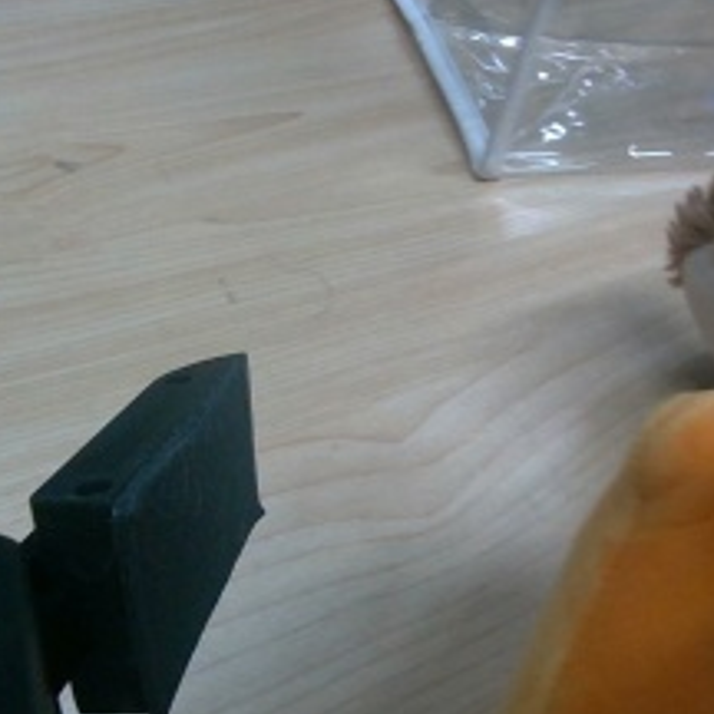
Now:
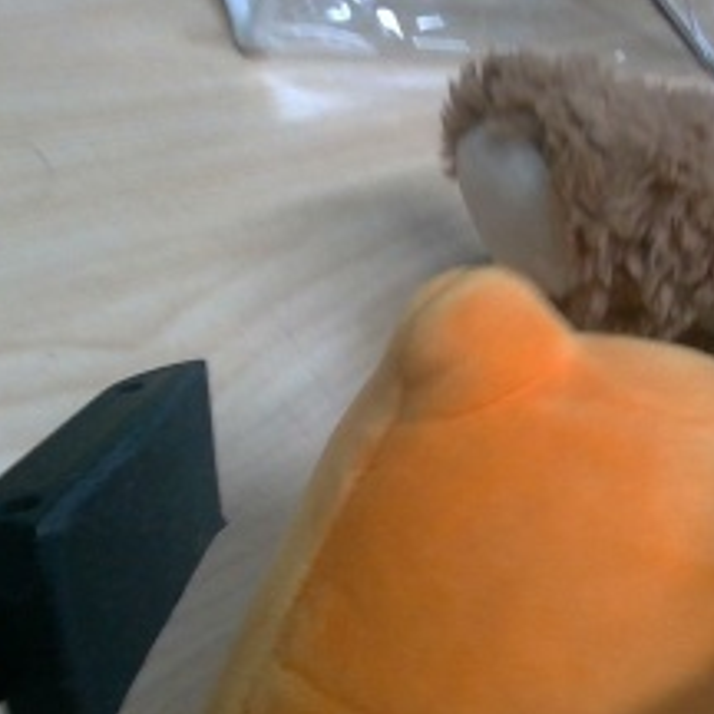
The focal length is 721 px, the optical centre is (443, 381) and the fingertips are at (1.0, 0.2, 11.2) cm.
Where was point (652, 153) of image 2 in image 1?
out of view
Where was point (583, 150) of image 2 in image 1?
out of view
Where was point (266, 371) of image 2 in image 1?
[508, 463]
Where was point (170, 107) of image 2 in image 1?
[420, 232]
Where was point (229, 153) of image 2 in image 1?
[470, 268]
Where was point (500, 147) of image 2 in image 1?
out of view
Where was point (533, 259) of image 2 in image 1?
out of view
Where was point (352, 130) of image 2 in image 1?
[574, 241]
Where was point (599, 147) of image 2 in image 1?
out of view
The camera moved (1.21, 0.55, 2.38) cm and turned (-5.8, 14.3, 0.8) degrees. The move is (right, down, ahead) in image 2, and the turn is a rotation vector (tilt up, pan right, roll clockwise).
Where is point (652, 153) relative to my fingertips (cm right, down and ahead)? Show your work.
In image 1: out of view, so can't triangulate
Depth ~ 16.3 cm
Right of the camera = (x - centre x) * depth / focal length = (652 - 443) * 16.3 / 721 = 4.7 cm
Down from the camera = (y - centre y) * depth / focal length = (153 - 381) * 16.3 / 721 = -5.2 cm
From the fingertips = (right, down, depth) - fingertips = (4.7, -5.2, 16.3) - (1.0, 0.2, 11.2) = (3.7, -5.4, 5.1) cm
Would the fingertips close on that exact spot? no
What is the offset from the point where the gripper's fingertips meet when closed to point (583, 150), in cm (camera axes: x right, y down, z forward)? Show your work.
In image 1: out of view, so can't triangulate
Depth ~ 16.3 cm
Right of the camera = (x - centre x) * depth / focal length = (583 - 443) * 16.3 / 721 = 3.2 cm
Down from the camera = (y - centre y) * depth / focal length = (150 - 381) * 16.3 / 721 = -5.2 cm
From the fingertips = (right, down, depth) - fingertips = (3.2, -5.2, 16.3) - (1.0, 0.2, 11.2) = (2.2, -5.4, 5.1) cm
Would the fingertips close on that exact spot? no
